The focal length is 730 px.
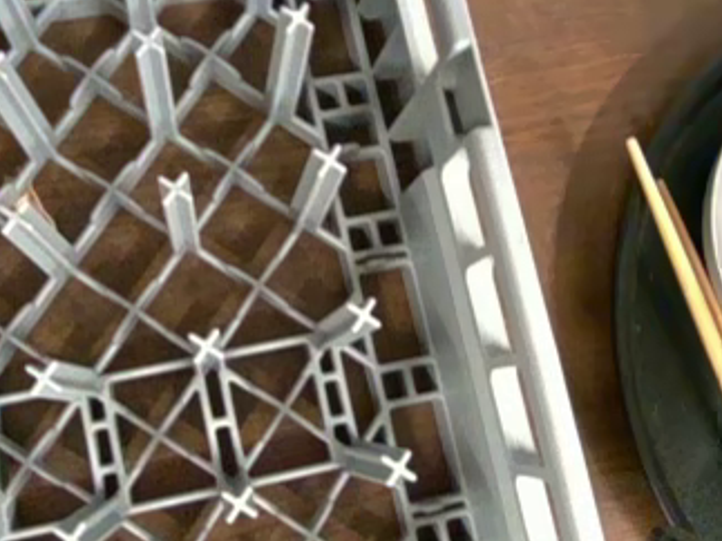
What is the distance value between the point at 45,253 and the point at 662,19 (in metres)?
0.331

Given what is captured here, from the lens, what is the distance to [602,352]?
0.357m

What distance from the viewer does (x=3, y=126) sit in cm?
31.9

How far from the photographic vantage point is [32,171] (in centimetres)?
31.3

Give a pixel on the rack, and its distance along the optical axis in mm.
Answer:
(490, 314), 279 mm

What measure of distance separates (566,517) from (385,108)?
0.197m

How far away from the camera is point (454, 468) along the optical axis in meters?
0.321

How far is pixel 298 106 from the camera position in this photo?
1.130ft

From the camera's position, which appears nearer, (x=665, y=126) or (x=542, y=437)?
(x=542, y=437)

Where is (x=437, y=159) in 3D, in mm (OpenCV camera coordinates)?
(29, -43, 289)

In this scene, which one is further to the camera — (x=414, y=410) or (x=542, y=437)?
(x=414, y=410)

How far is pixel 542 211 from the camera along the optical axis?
367 millimetres

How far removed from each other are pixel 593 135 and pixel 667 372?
122 mm

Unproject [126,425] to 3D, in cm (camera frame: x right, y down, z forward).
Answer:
(-10.0, 6.6, 29.8)

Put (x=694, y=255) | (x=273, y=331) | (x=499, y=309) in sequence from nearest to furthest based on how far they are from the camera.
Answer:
(x=499, y=309)
(x=273, y=331)
(x=694, y=255)

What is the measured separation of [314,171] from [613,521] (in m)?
0.215

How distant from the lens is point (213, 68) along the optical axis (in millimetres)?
331

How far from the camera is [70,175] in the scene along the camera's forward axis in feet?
1.047
